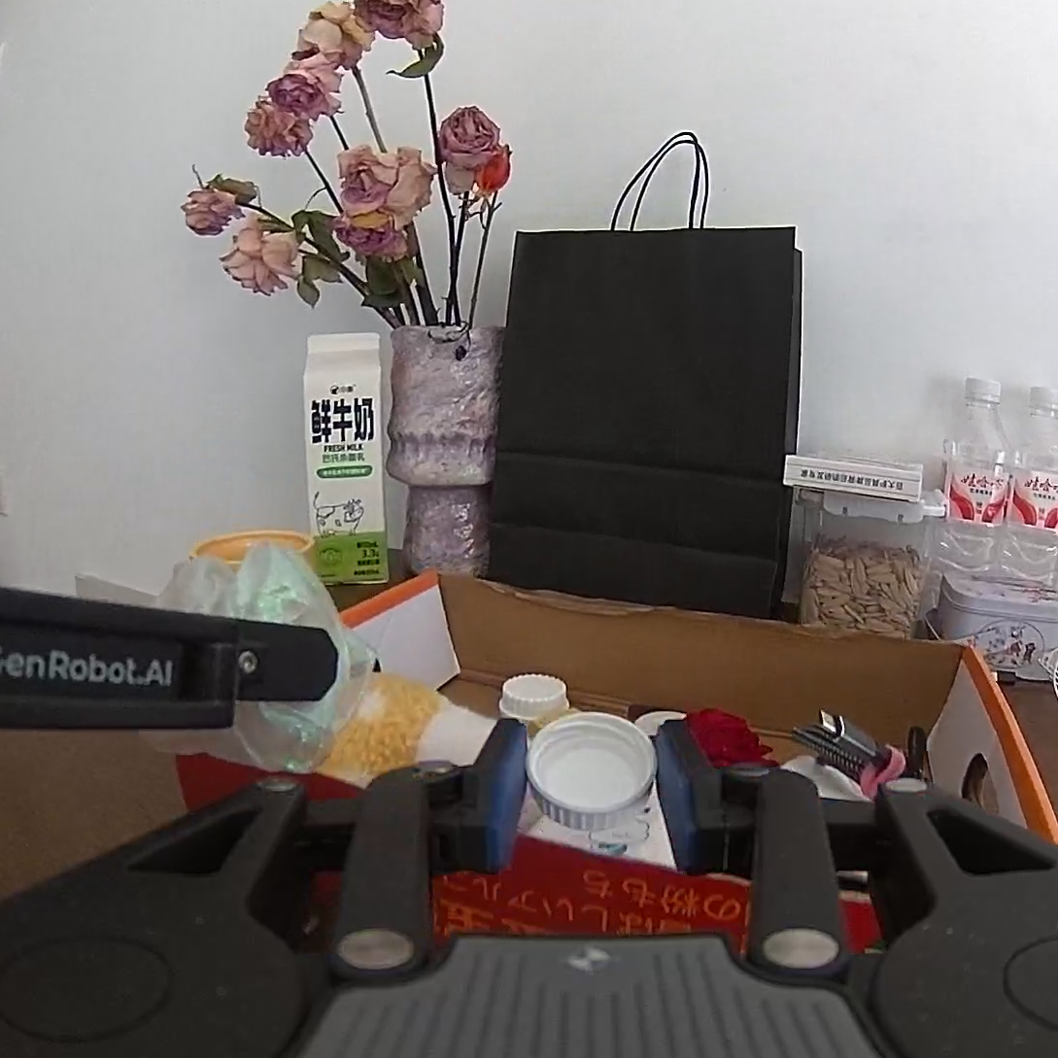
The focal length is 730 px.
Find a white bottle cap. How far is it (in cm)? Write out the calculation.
Position in the image: (587, 766)
Edges: (591, 713), (591, 830)
Size in pixels = 830 - 713 = 117 px
Real size ~ 2.2 cm
Depth = focal length * real size / size in pixels = 730 * 2.2 / 117 = 13.7 cm
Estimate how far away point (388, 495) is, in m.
0.733
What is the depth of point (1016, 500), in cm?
53.9
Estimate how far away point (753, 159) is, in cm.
59.4
